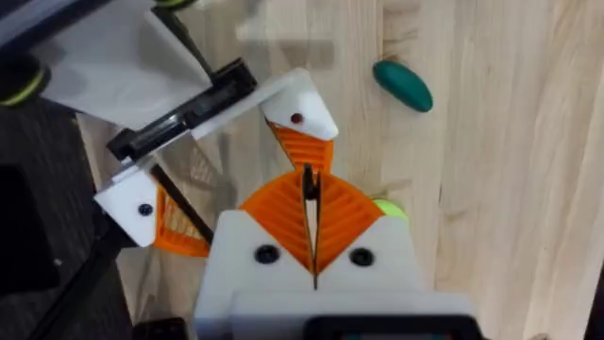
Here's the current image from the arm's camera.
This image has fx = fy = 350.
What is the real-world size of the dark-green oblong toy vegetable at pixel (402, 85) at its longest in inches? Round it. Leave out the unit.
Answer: 4
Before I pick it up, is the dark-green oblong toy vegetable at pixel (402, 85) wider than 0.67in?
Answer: Yes.
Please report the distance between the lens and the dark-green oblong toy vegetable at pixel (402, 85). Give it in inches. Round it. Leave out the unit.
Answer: 16
